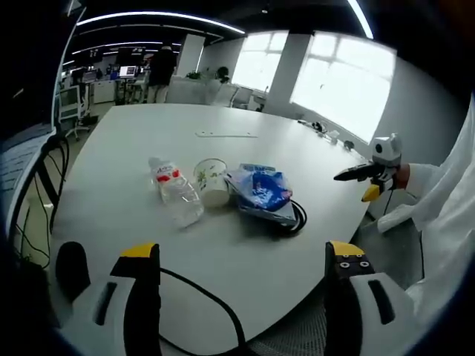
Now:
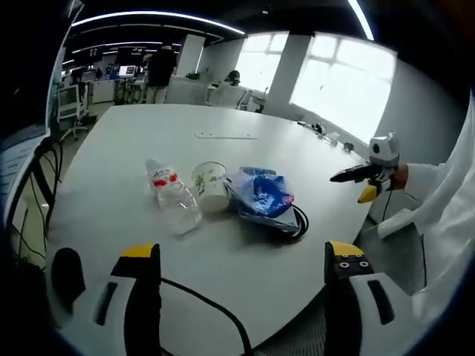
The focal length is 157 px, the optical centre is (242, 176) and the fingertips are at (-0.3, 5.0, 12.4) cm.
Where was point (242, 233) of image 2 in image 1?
[242, 226]
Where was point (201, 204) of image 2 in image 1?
[203, 198]
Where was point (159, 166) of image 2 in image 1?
[161, 163]
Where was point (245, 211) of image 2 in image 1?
[244, 204]
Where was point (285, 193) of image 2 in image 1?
[283, 188]
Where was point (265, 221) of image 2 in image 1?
[264, 214]
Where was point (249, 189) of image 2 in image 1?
[248, 184]
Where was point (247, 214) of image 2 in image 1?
[247, 208]
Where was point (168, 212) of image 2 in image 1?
[172, 207]
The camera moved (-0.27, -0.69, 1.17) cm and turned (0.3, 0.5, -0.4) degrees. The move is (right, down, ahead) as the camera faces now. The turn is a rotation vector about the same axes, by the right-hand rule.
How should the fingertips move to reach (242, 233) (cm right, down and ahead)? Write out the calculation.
Match in image 1: (242, 226)
Lens distortion: small
Without the rotation = (242, 226) rotated by (-0.3, -0.5, 0.4) degrees = (240, 227)
Parallax in y = 227 - 233 = -6 px, too small to triangulate
Depth by eye ≈ 26.5 cm
Right of the camera ≈ -0.1 cm
Down from the camera ≈ 10.0 cm
From the fingertips = (right, down, depth) - fingertips = (-0.1, 10.0, 26.5) - (-0.3, 5.0, 12.4) = (0.2, 5.0, 14.1) cm
Between the fingers? no
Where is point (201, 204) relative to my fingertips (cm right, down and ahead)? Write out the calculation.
Match in image 1: (203, 198)
Lens distortion: small
Without the rotation = (203, 198) rotated by (-0.3, -0.5, 0.4) degrees = (201, 199)
Parallax in y = 199 - 204 = -5 px, too small to triangulate
Depth by eye ≈ 26.8 cm
Right of the camera ≈ -7.3 cm
Down from the camera ≈ 4.9 cm
From the fingertips = (right, down, depth) - fingertips = (-7.3, 4.9, 26.8) - (-0.3, 5.0, 12.4) = (-7.0, -0.1, 14.4) cm
Between the fingers? no
